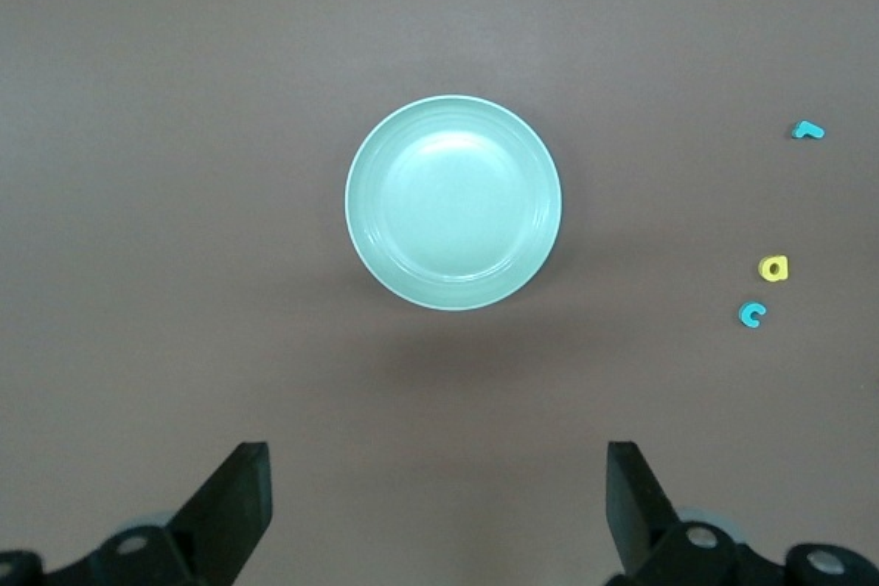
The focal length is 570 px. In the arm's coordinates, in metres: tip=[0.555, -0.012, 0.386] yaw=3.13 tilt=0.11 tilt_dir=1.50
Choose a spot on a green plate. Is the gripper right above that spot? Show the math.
Green plate: at (453, 204)
Where the gripper would land: (468, 225)
Offset right in the image ~ -0.014 m
Offset up in the image ~ 0.021 m
Image right, in the arm's axes = (cos(yaw), sin(yaw)) = (cos(3.13), sin(3.13)) = (-1.000, 0.012)
Image up, in the arm's axes = (-sin(yaw), cos(yaw)) = (-0.012, -1.000)
Move = offset right * image right + offset up * image up = -0.014 * (-1.000, 0.012) + 0.021 * (-0.012, -1.000) = (0.014, -0.021) m
Goal = tip + move = (0.555, -0.012) + (0.014, -0.021) = (0.569, -0.033) m
Distance to move = sqrt(0.014**2 + (-0.021)**2) = 0.025 m
Lined up (within 0.02 m)? 0.025 >= 0.02, so no
